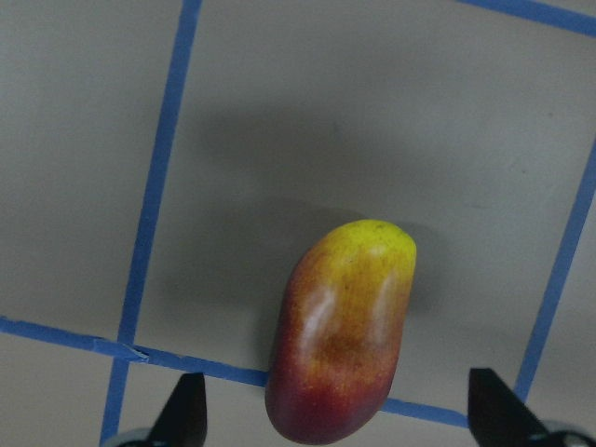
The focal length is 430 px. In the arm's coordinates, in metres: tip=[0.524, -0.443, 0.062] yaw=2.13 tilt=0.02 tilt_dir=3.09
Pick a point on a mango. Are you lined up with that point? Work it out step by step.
Mango: pixel (346, 297)
Where the gripper would land: (329, 355)
Gap right in the picture: about 0.007 m
Gap up in the picture: about 0.025 m
Picture right, in the arm's axes = (cos(yaw), sin(yaw)) = (cos(2.13), sin(2.13)) = (-0.531, 0.848)
Picture up, in the arm's axes = (-sin(yaw), cos(yaw)) = (-0.848, -0.531)
Move = gap right * picture right + gap up * picture up = 0.007 * (-0.531, 0.848) + 0.025 * (-0.848, -0.531) = (-0.025, -0.007) m
New position = tip + move = (0.524, -0.443) + (-0.025, -0.007) = (0.499, -0.450) m
Distance to move = sqrt((-0.025)^2 + (-0.007)^2) = 0.026 m
Lined up (within 0.02 m)? 0.026 >= 0.02, so no
